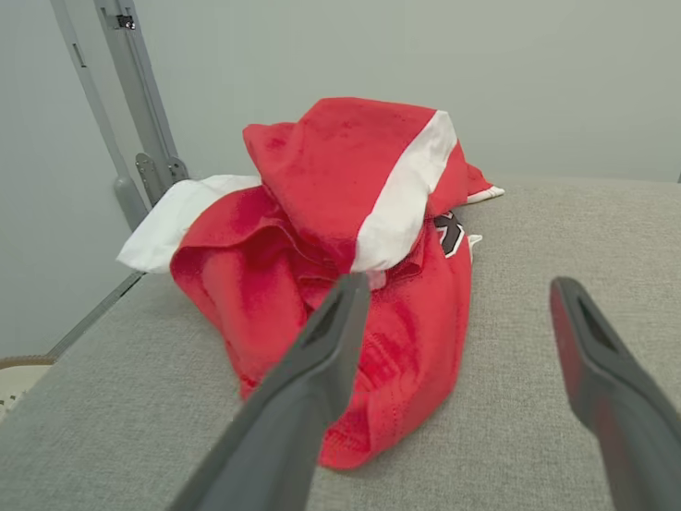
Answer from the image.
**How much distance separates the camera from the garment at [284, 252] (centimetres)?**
29.9

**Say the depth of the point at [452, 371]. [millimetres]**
227

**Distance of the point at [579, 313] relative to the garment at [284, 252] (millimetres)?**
233

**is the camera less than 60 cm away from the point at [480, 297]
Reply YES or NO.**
YES

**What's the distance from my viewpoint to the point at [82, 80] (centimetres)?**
78.3

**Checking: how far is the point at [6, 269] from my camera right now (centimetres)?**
68.4

